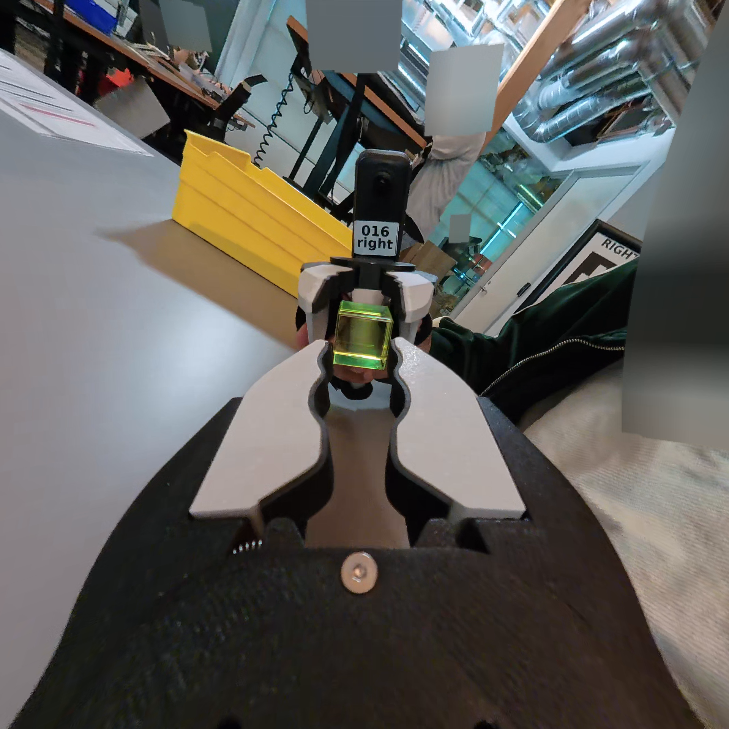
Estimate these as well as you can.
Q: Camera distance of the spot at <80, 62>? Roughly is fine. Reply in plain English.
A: Somewhere near 209 centimetres.
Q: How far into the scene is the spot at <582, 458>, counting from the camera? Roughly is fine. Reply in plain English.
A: I'd say 23 centimetres.
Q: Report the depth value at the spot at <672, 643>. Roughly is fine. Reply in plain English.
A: Around 16 centimetres.
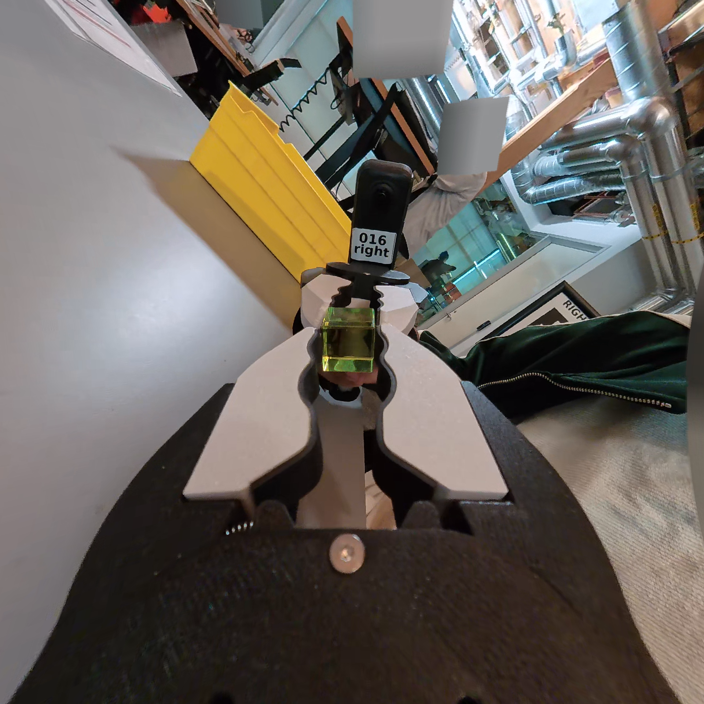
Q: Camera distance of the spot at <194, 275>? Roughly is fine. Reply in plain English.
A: Somewhere near 24 centimetres.
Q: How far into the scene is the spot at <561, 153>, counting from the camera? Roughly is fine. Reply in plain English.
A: I'd say 267 centimetres.
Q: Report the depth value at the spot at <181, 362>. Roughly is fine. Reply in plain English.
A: Around 18 centimetres.
